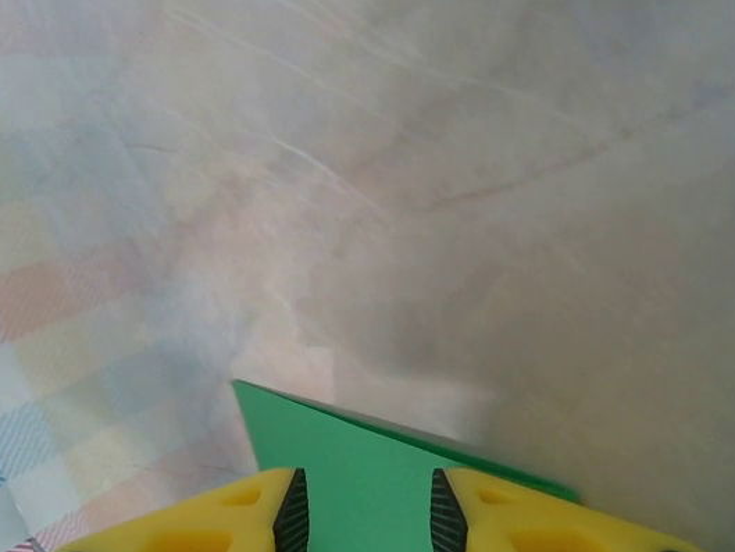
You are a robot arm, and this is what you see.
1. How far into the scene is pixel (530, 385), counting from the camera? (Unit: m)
0.083 meters.
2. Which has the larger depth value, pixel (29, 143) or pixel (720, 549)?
Pixel (29, 143).
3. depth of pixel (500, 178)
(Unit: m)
0.074 meters.
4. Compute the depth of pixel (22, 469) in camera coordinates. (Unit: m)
0.510 meters.
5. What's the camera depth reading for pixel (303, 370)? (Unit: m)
0.123 meters.
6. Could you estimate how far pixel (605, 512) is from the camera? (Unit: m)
0.081 meters.
